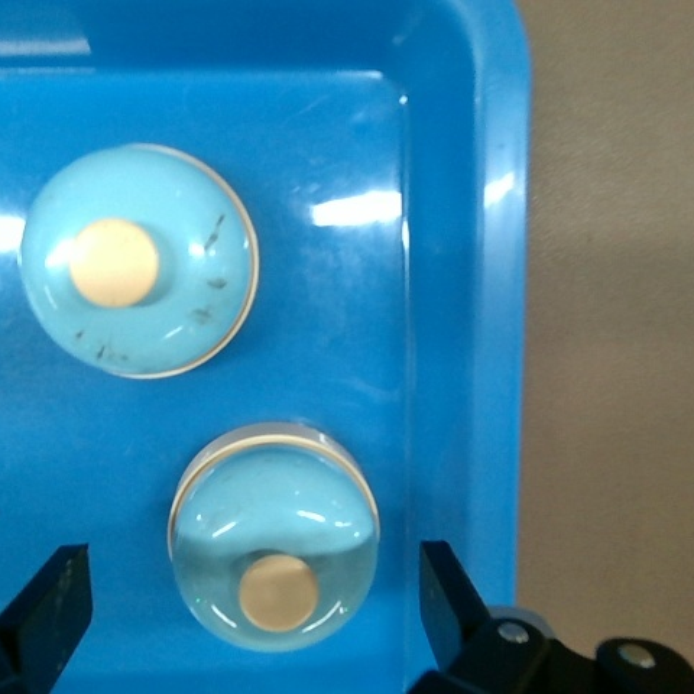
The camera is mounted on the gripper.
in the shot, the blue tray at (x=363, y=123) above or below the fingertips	above
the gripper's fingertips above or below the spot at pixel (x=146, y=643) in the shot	above
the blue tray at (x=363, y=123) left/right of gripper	right
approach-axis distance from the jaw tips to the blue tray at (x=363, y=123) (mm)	15
